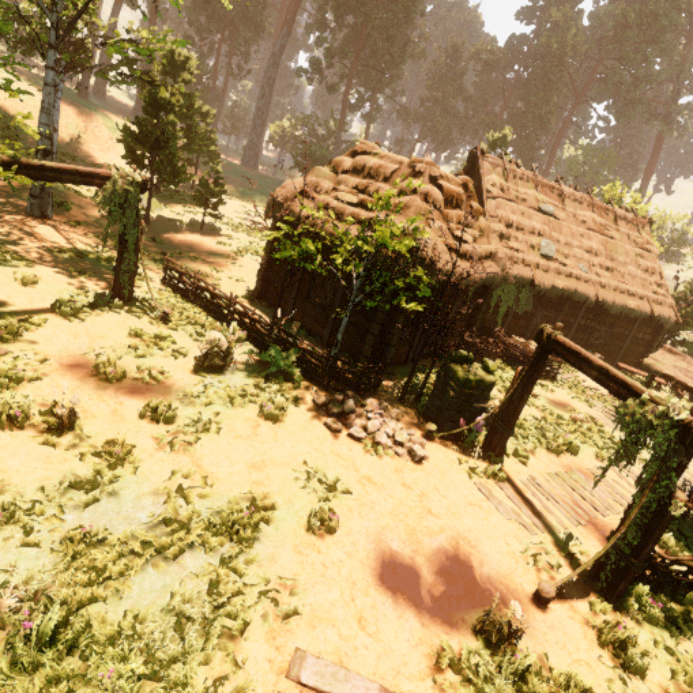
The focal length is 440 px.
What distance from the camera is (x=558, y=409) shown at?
15.0 meters

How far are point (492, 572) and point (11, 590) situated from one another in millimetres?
6703

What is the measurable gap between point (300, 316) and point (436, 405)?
635 cm

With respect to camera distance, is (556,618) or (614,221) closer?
(556,618)

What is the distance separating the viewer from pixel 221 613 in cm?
561

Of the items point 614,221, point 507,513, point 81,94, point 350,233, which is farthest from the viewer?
point 81,94

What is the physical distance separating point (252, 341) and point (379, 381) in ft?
13.0

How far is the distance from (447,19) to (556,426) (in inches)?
3207

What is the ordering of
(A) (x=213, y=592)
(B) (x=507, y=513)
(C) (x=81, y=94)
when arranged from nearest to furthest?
1. (A) (x=213, y=592)
2. (B) (x=507, y=513)
3. (C) (x=81, y=94)

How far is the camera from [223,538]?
264 inches

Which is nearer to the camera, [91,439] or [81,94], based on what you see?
[91,439]

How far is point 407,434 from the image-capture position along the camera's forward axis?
35.4ft

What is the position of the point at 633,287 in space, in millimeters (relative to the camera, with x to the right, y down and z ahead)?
(14519, -2967, 20773)

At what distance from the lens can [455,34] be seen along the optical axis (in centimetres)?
6487

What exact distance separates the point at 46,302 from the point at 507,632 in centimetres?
1217

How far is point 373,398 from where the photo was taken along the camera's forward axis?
1194 cm

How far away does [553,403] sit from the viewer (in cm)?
1530

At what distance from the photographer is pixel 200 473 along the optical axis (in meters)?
7.74

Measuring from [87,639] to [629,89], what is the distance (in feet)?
223

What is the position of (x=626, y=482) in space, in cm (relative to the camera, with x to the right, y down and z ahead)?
(776, 372, 1175)

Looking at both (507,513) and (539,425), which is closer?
(507,513)

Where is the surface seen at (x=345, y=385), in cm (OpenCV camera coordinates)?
(2, 104, 1209)

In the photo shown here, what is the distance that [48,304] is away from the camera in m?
11.5
